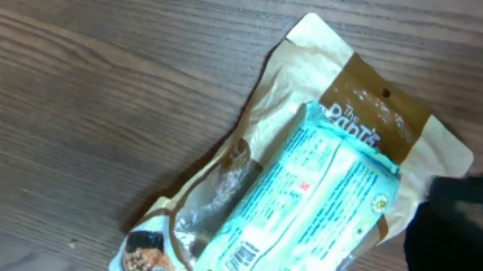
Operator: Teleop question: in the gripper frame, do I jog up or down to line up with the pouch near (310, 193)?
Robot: down
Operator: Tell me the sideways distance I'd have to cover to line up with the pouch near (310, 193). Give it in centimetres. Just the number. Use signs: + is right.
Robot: 7.8
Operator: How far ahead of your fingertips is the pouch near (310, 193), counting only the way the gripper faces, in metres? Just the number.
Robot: 0.126
